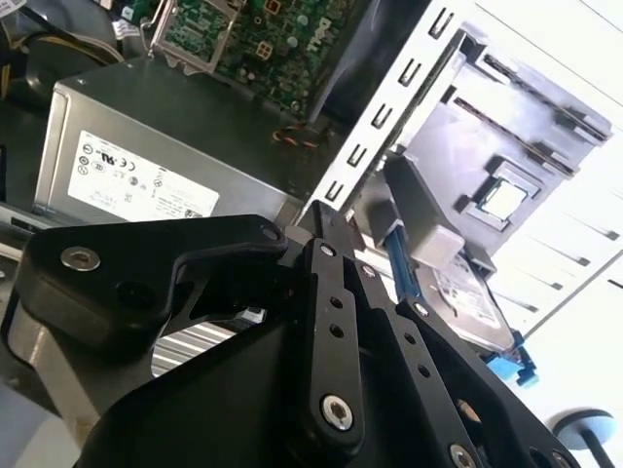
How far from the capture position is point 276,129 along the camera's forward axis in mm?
301

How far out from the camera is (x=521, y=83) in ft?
1.05

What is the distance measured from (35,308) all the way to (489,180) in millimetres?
383

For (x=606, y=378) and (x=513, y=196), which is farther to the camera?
(x=606, y=378)

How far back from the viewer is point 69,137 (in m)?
0.20

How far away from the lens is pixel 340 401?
0.06 meters

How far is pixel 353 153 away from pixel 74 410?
15.6 cm

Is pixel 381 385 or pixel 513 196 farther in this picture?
pixel 513 196

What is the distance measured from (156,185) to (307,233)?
0.12 m

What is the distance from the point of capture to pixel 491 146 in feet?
1.16

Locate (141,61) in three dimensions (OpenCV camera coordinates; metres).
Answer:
(-0.119, -0.121, 0.269)

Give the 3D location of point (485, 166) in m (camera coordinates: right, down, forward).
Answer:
(0.166, -0.064, 0.364)

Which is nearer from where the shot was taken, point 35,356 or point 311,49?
point 35,356

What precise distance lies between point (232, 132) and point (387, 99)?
0.11 meters

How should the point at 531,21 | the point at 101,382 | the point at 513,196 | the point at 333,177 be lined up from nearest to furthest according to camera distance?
the point at 101,382, the point at 333,177, the point at 531,21, the point at 513,196

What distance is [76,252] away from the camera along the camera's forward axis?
7.2 cm

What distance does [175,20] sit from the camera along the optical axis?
11.50 inches

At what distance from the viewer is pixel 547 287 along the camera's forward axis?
45.2 centimetres

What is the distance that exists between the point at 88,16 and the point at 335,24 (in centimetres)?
19.8

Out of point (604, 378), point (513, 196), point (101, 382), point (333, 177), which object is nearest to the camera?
point (101, 382)

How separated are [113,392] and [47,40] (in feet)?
1.15

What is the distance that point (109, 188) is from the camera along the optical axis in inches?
8.56

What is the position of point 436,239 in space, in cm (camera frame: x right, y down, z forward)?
(8.1, 0.4, 24.8)
